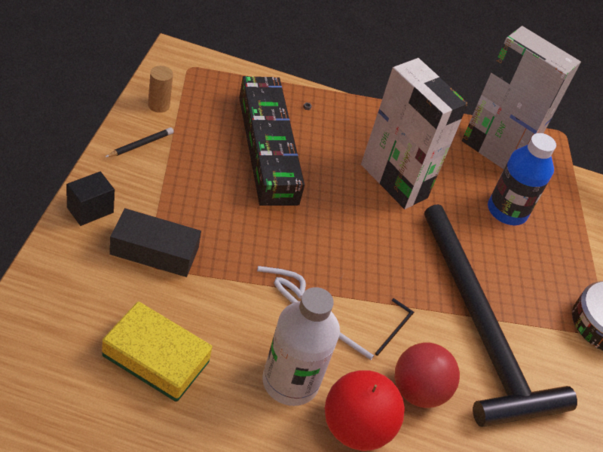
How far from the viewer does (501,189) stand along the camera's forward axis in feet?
3.71

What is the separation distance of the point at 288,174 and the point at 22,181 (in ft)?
3.43

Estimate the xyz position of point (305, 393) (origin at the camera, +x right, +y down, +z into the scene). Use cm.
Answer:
(0.4, 16.8, 91.3)

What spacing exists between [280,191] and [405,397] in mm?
294

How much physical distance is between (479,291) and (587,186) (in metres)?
0.29

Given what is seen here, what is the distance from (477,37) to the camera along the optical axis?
261.4cm

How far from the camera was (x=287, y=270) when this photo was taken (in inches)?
40.62

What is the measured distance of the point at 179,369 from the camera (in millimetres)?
896

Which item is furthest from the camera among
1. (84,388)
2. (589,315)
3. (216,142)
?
(216,142)

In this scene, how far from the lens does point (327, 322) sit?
853 millimetres

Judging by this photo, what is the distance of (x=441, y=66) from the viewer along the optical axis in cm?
249.2

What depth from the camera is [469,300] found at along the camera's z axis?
103.4 centimetres

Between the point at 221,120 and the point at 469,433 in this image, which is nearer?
the point at 469,433

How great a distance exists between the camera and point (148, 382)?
909mm

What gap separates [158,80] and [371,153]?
280 millimetres

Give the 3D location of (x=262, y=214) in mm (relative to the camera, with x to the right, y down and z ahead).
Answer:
(-46, -14, 1089)
